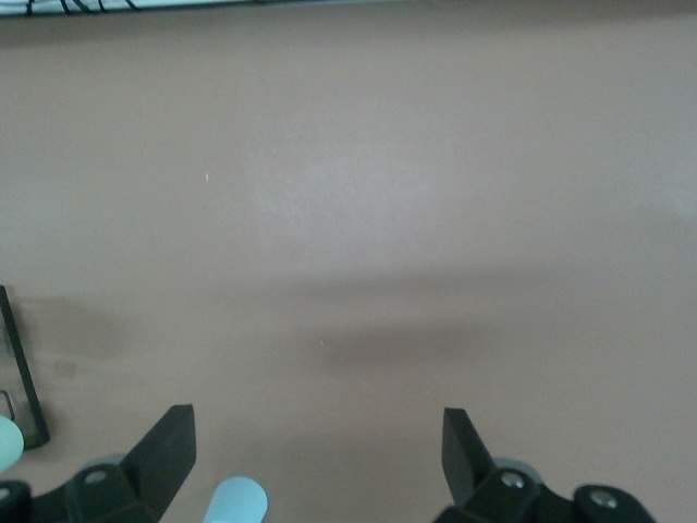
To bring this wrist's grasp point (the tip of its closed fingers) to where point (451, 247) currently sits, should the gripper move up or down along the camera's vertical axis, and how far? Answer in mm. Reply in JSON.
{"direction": "up", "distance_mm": 80}

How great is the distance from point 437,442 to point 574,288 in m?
0.274

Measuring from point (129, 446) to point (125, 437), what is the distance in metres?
0.013

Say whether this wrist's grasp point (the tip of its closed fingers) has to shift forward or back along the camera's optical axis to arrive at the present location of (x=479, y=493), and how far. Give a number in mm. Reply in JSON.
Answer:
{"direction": "back", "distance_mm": 62}

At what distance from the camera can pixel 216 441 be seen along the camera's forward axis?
57.5cm

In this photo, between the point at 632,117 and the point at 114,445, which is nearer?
the point at 632,117

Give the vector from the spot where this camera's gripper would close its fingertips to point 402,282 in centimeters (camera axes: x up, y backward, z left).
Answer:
(3.4, -38.6, -7.7)

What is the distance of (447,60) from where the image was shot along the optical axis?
0.525m

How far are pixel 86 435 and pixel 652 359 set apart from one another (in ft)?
2.540

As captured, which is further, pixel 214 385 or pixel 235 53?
pixel 214 385

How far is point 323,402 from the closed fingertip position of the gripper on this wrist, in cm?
42.3

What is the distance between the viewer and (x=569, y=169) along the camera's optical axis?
53.3 centimetres

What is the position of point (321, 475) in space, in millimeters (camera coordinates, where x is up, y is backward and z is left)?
(-291, -575, 40)

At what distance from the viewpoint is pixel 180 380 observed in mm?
569

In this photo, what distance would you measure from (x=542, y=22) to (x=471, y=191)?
0.225 metres

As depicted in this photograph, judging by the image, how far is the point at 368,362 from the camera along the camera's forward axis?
560 millimetres

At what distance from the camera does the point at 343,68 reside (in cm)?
52.8

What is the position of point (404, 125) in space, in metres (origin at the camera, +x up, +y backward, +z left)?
(0.174, -0.533, -0.068)

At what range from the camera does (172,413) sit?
13.9 cm

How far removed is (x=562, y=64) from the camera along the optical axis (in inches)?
20.57

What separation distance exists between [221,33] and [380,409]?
1.732ft

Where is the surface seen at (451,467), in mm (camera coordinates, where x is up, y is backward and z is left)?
(-65, -133, -32)

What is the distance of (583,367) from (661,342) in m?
0.107

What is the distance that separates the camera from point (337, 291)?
1.814 feet
